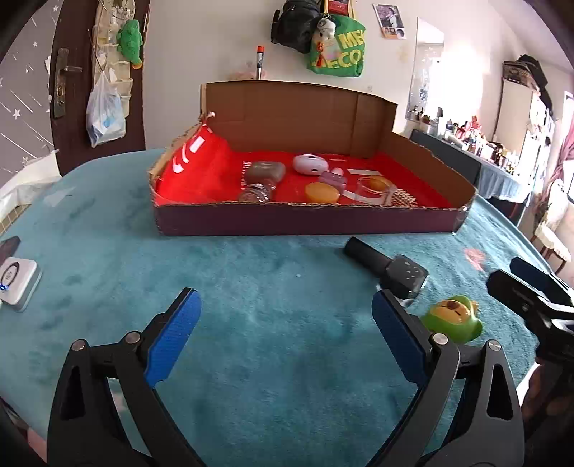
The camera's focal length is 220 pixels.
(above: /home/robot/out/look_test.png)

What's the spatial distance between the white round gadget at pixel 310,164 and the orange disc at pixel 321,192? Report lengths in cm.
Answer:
8.5 cm.
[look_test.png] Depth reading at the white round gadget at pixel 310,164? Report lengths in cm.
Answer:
30.4 cm.
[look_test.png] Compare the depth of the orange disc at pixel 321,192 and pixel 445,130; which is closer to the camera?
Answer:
The orange disc at pixel 321,192.
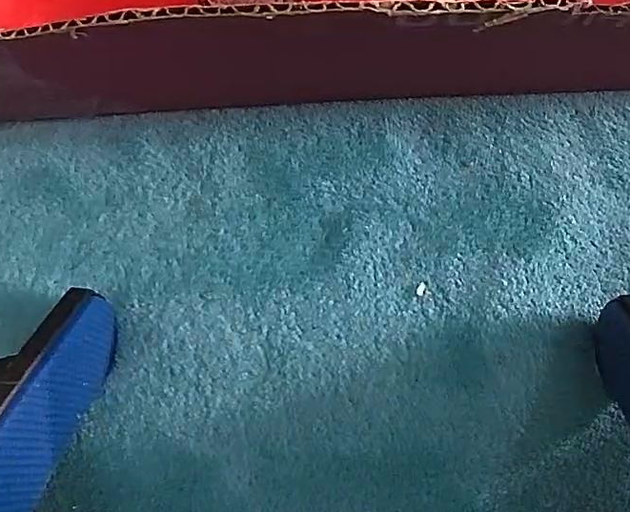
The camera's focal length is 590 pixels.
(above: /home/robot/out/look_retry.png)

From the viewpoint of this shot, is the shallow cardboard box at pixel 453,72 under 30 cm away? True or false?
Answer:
True.
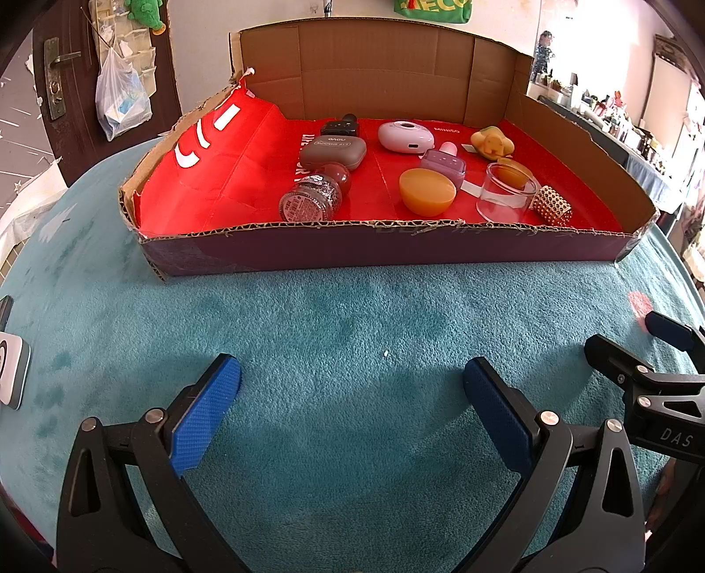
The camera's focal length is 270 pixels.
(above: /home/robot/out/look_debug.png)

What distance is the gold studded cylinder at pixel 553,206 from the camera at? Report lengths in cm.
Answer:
16.2 cm.
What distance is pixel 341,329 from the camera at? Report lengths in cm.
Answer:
12.1 cm.
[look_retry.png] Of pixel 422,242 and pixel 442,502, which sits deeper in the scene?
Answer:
Pixel 422,242.
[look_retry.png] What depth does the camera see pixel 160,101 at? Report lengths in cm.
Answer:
13.1 cm.
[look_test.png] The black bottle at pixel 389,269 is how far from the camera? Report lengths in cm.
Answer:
15.3 cm.
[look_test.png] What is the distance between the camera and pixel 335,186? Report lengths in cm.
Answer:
25.8 cm.
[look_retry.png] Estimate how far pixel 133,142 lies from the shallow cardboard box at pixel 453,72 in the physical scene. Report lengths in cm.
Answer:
7.7 cm.
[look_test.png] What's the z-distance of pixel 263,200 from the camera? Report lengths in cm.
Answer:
20.9 cm.
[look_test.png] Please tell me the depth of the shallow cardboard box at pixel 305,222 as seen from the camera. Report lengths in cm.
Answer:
18.9 cm.
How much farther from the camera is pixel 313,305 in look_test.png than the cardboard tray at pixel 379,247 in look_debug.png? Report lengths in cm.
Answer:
2.2 cm.
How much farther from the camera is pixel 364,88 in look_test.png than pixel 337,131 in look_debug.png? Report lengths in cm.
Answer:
91.6 cm.
